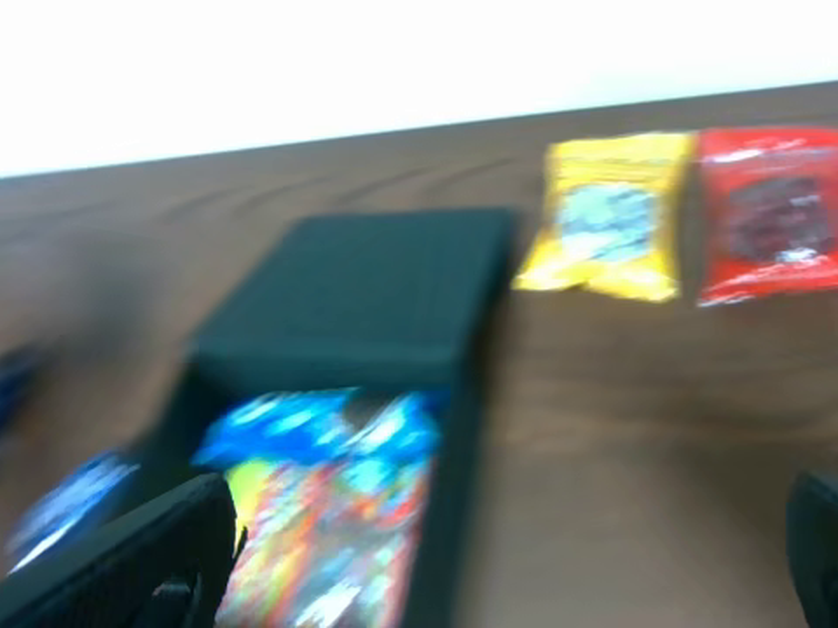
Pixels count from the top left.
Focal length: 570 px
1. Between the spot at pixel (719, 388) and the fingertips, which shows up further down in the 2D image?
the fingertips
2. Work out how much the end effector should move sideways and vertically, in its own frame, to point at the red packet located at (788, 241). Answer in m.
0.200 meters to the right; 0.049 meters down
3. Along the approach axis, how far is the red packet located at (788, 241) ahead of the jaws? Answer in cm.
31.2 centimeters
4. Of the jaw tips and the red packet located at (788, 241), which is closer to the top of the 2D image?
the red packet located at (788, 241)
